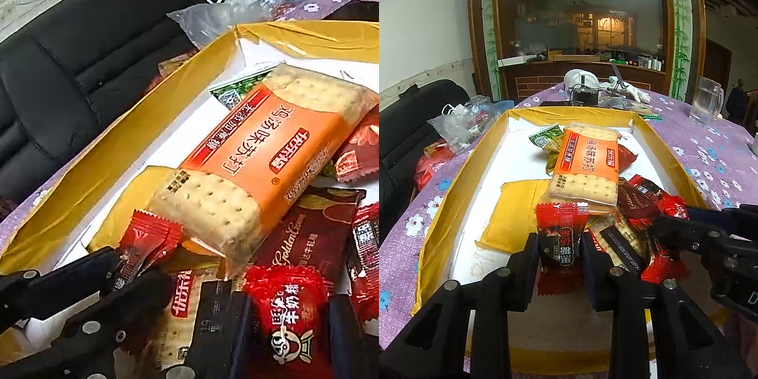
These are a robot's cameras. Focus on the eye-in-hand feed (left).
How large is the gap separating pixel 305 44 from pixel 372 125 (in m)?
0.14

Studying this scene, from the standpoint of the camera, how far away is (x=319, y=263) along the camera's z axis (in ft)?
0.46

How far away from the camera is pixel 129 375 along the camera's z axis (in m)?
0.16

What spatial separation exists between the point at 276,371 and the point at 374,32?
252mm

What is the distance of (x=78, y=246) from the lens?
0.25 meters

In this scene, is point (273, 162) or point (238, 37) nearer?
point (273, 162)

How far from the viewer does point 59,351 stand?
11.0 centimetres

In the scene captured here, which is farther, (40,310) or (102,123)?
(102,123)

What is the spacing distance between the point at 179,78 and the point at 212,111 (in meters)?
0.04

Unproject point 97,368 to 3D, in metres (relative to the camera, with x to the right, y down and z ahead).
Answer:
(-0.032, 0.055, 0.108)

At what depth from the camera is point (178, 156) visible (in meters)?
0.28

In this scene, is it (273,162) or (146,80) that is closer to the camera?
(273,162)

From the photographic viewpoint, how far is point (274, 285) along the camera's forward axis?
11.3 centimetres

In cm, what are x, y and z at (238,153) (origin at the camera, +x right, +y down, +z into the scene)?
(2.3, -1.7, 17.7)

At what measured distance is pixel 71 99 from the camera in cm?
104.1

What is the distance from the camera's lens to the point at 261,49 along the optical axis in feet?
1.06

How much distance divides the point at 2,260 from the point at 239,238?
0.15m

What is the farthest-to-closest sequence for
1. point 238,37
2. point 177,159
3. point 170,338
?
point 238,37 > point 177,159 > point 170,338

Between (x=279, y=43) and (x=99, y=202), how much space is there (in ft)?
0.66

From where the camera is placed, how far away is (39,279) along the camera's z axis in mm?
157

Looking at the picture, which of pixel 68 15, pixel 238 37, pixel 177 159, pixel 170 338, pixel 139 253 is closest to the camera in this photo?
pixel 170 338

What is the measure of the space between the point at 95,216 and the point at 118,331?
0.14 m

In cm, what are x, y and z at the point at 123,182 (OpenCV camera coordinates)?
(-4.9, -0.5, 27.7)
